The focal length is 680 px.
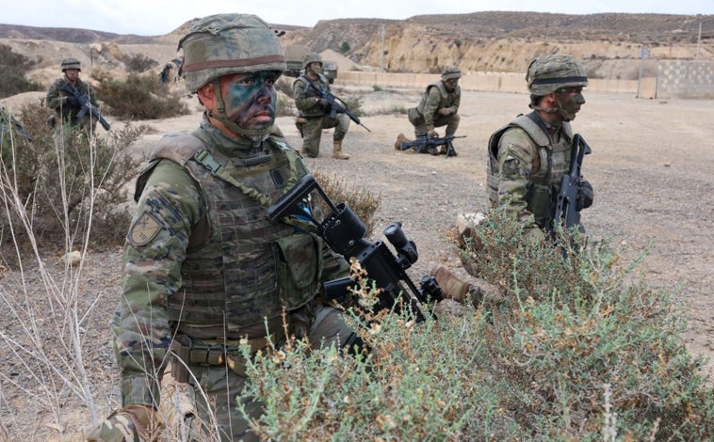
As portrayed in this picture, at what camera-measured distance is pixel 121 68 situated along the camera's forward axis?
121 feet

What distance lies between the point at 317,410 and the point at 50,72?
86.0ft

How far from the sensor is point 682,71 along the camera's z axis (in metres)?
22.5

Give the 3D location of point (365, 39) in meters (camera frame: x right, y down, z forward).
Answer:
(0.92, -18.83, 70.06)

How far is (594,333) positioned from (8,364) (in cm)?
330

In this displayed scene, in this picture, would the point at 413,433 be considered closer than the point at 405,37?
Yes

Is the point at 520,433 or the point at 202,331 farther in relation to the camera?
the point at 202,331

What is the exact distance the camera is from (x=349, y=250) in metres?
2.58

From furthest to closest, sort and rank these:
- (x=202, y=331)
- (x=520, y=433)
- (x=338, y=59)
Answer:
(x=338, y=59), (x=202, y=331), (x=520, y=433)

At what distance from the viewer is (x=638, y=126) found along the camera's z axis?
15367mm

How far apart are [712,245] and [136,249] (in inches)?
220

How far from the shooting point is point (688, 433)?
1.77m

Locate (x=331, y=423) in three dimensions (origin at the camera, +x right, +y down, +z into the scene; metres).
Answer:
(-0.05, 0.41, 1.36)

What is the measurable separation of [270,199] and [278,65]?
19.0 inches

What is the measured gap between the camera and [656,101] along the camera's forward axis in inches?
872

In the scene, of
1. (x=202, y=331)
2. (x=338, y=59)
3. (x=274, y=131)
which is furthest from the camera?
(x=338, y=59)

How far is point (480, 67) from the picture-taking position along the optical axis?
157 ft

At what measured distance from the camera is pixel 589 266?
2.58 meters

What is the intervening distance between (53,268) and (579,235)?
3.81 m

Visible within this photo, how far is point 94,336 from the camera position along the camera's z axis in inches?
157

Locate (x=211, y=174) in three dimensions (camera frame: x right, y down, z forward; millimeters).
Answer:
(-495, -158, 2305)

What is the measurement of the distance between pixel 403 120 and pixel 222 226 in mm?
14768
